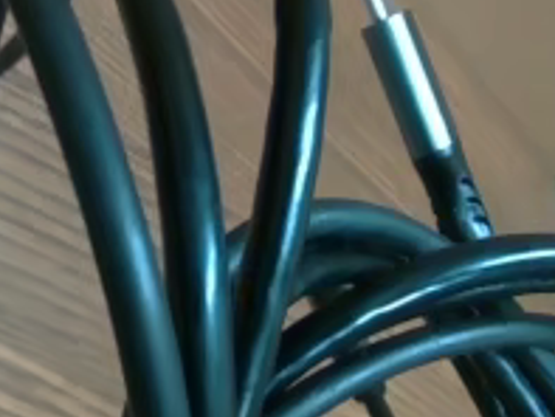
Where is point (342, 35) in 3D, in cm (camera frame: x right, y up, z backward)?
(3.9, 11.0, -60.8)

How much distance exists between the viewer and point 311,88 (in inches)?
3.80

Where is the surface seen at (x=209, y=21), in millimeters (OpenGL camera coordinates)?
(-38, 99, -496)

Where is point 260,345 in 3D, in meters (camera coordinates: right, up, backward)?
(-0.002, -0.014, -0.091)

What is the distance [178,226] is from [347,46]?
1.771ft

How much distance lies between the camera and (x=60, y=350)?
14.75 inches

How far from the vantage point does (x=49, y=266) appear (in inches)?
14.85

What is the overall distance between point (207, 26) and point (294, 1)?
0.406m

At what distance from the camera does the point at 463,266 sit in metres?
0.114

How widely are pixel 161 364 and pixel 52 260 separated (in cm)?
31.4

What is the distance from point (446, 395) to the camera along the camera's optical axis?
0.645 meters

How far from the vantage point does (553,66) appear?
0.758 meters

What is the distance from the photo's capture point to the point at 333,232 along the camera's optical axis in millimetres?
115

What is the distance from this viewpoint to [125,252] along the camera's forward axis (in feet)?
0.253

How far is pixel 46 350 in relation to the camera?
368 millimetres
